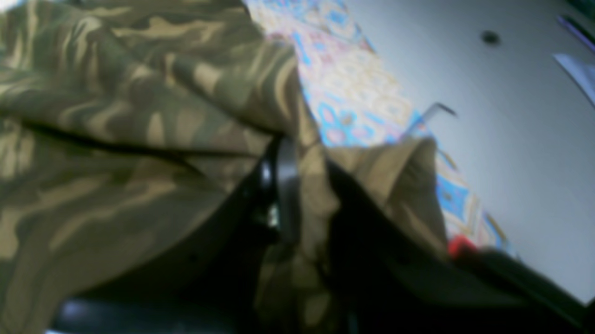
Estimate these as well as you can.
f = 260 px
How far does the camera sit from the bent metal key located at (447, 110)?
It's roughly 23.6cm from the lens.
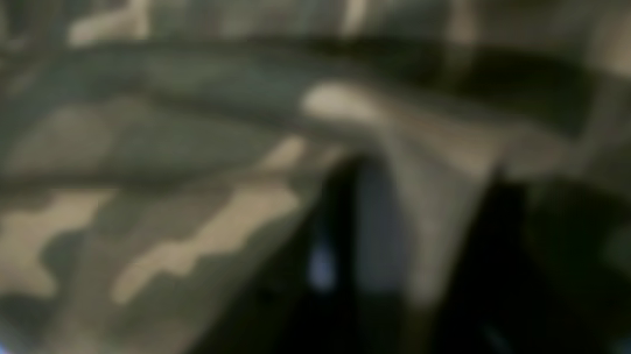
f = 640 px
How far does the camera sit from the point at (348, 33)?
It's roughly 15.7cm from the lens.
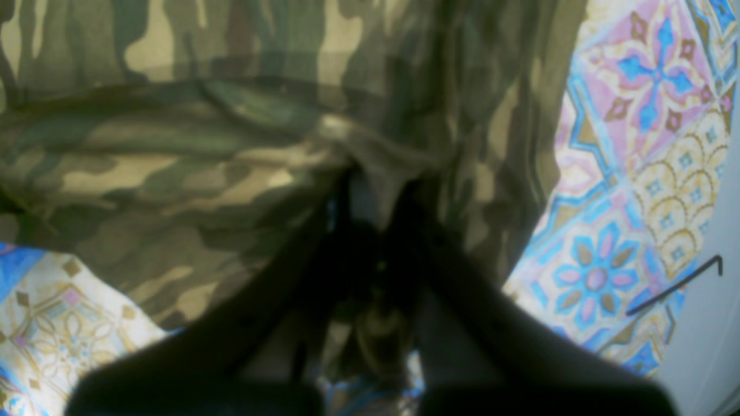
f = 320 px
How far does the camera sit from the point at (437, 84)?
It's roughly 14.2cm from the lens.
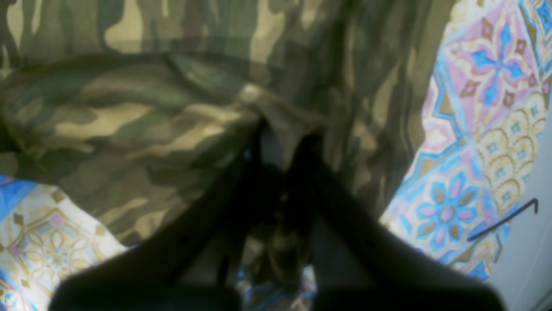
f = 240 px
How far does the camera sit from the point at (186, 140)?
It's roughly 12.7cm from the lens.
